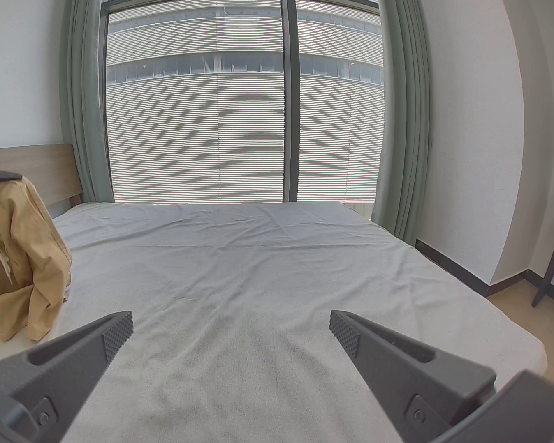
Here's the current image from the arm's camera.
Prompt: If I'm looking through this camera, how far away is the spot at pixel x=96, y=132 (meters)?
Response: 1.05

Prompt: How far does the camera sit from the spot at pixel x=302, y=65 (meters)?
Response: 1.30

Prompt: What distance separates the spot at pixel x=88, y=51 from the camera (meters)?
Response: 0.81

